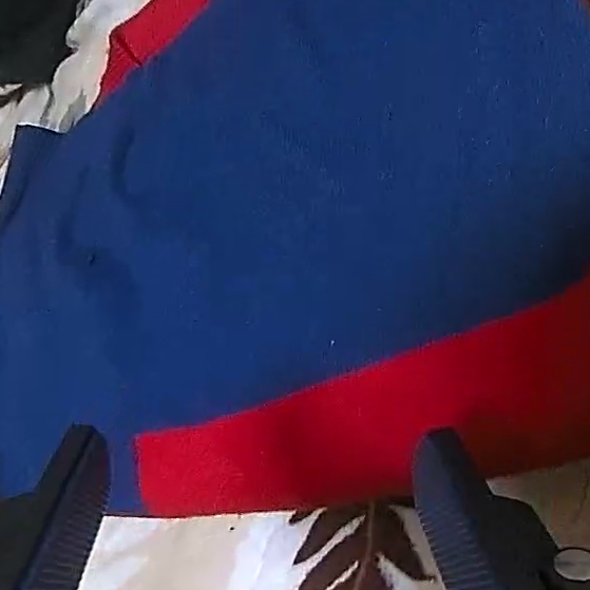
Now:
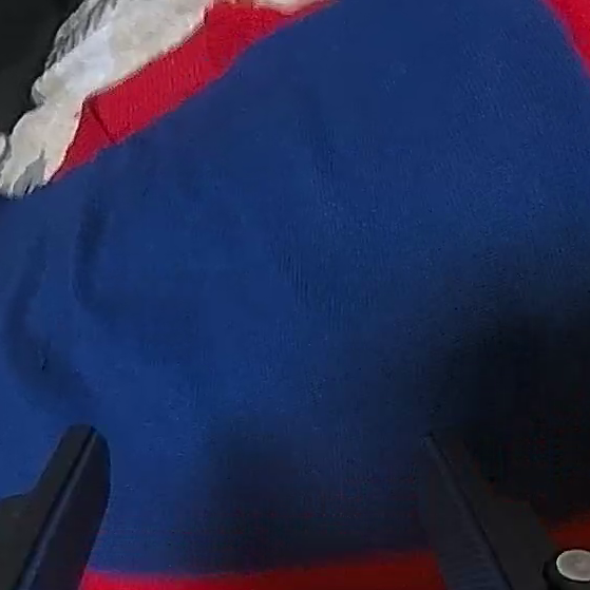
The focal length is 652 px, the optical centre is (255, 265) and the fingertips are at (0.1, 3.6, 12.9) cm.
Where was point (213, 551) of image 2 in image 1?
[246, 392]
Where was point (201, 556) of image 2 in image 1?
[243, 400]
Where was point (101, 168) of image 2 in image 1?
[131, 89]
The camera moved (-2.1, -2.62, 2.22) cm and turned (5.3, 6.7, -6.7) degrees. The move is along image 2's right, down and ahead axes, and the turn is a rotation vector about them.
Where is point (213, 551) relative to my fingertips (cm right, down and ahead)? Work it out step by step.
In image 1: (246, 392)
Lens distortion: too large to triangulate
Estimated depth ≈ 17.4 cm
Right of the camera ≈ -1.2 cm
Down from the camera ≈ 8.2 cm
Offset = (right, down, depth) - fingertips = (-1.2, 8.2, 17.4) - (0.1, 3.6, 12.9) = (-1.3, 4.6, 4.5) cm
Would the fingertips close on that exact spot? no
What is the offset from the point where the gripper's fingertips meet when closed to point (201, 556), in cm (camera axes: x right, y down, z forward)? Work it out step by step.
In image 1: (243, 400)
Lens distortion: too large to triangulate
Estimated depth ≈ 17.6 cm
Right of the camera ≈ -1.6 cm
Down from the camera ≈ 8.5 cm
Offset = (right, down, depth) - fingertips = (-1.6, 8.5, 17.6) - (0.1, 3.6, 12.9) = (-1.7, 4.9, 4.7) cm
Would the fingertips close on that exact spot? no
